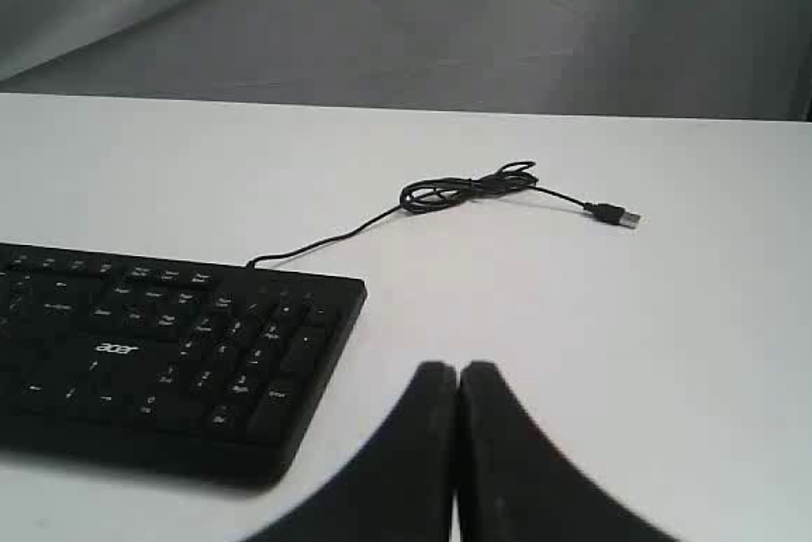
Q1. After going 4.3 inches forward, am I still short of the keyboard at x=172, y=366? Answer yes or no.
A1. yes

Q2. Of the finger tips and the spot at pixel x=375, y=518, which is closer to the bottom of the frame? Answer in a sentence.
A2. The spot at pixel x=375, y=518 is closer to the bottom edge than the finger tips.

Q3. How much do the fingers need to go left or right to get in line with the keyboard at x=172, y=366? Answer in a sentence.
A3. With respect to the gripper tips, the lateral displacement of the keyboard at x=172, y=366 is 13.0 centimeters left.

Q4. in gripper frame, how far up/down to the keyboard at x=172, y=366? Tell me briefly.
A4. Move 9.1 centimeters down.

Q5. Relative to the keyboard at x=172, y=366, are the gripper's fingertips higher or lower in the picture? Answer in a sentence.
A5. The gripper's fingertips are lower in the picture.

